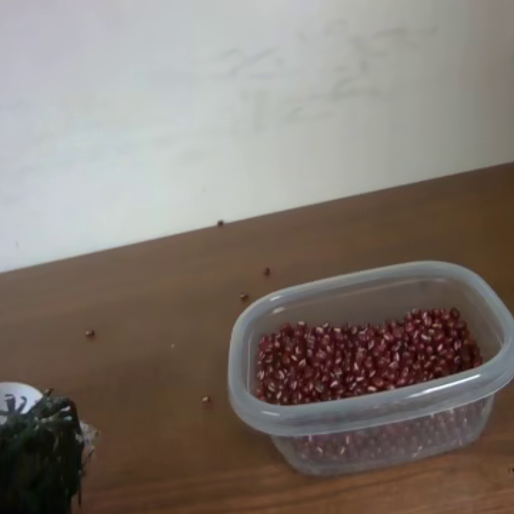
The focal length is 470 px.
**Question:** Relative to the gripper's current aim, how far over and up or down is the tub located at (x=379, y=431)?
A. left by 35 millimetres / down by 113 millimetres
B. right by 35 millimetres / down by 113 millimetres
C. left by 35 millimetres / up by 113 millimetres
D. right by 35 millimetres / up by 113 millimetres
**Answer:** B.

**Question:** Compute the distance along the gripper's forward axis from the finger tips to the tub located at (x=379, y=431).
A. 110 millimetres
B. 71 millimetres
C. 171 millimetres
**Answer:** A.

